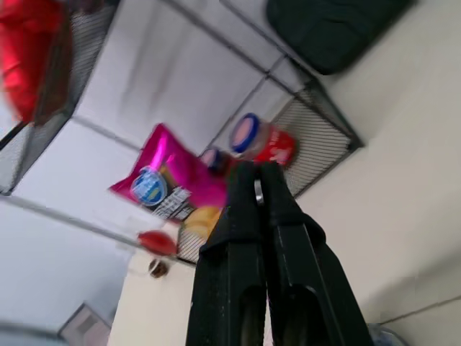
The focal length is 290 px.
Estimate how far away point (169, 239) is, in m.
0.600
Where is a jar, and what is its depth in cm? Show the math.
Position in the image: (256, 140)
Endpoints: (234, 127), (290, 160)
Apparent span = sqrt((290 - 234)^2 + (160 - 127)^2) = 65 px
Physical span: about 9.4 cm
Depth = focal length * physical span / apparent span = 290 * 9.4 / 65 = 41.9 cm
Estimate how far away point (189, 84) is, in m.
0.521
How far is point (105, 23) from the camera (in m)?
0.301
